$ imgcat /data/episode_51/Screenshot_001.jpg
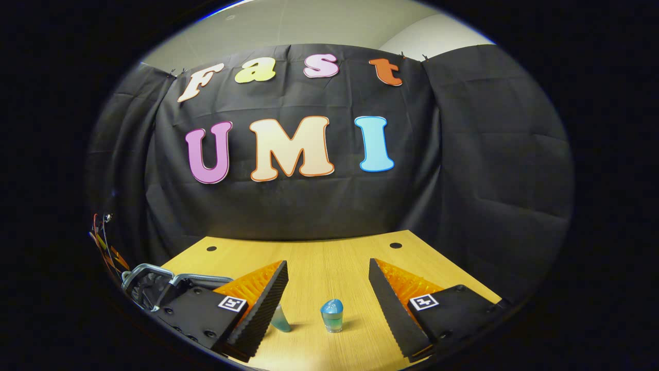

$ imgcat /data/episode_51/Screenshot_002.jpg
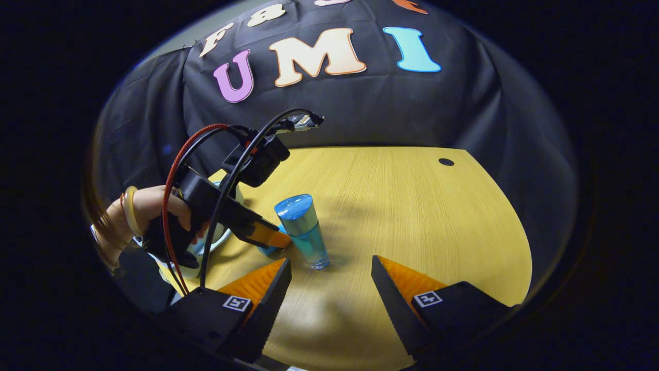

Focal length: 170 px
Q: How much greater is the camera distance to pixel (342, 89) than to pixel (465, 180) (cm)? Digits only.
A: 16.8
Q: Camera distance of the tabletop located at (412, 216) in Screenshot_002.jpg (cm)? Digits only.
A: 29.6
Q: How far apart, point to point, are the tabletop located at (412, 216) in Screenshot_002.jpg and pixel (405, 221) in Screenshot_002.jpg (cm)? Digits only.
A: 2.1
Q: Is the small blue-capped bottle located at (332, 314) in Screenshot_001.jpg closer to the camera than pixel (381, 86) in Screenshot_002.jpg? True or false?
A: true
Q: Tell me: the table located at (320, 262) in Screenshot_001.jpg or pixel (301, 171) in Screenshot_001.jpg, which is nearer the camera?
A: table located at (320, 262) in Screenshot_001.jpg
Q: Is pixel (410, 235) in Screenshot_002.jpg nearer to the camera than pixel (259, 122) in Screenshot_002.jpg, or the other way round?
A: pixel (410, 235) in Screenshot_002.jpg
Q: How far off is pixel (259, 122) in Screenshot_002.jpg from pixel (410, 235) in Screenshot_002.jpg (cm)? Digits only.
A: 77.8
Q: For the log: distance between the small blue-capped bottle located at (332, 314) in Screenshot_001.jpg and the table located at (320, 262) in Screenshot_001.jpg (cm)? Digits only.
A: 34.9
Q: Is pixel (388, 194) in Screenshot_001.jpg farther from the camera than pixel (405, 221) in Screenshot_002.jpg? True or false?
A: true
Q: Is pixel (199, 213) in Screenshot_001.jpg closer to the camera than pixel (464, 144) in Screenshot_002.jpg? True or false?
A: false
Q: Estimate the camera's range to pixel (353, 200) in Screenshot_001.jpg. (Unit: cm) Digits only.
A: 75.2
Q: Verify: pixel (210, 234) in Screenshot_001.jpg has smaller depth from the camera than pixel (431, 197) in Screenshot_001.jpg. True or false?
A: true
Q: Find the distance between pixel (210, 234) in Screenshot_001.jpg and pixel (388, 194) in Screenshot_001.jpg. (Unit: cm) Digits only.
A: 96.3
